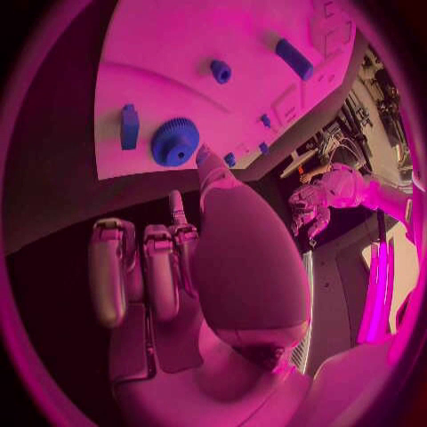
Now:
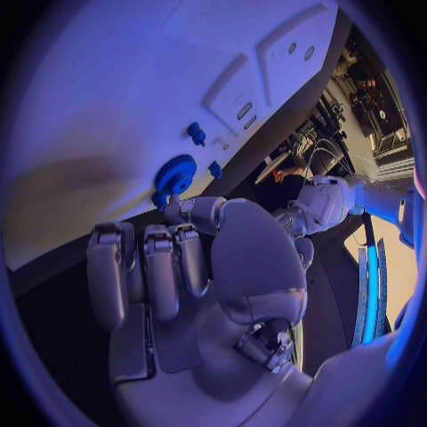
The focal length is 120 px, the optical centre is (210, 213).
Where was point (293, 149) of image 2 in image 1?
[319, 148]
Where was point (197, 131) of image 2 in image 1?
[266, 119]
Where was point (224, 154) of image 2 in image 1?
[271, 137]
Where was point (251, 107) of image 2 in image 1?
[294, 109]
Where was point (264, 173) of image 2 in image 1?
[290, 167]
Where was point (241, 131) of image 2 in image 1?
[285, 123]
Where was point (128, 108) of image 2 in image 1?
[248, 98]
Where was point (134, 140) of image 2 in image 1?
[240, 114]
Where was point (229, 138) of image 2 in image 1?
[276, 127]
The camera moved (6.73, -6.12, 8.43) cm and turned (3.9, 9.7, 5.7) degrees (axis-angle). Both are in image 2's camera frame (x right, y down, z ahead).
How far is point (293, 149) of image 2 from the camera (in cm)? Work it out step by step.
Match in image 1: (319, 148)
Lens distortion: too large to triangulate
Estimated depth ≈ 113.7 cm
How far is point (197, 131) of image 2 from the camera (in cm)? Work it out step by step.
Match in image 1: (266, 119)
Lens distortion: too large to triangulate
Estimated depth ≈ 10.7 cm
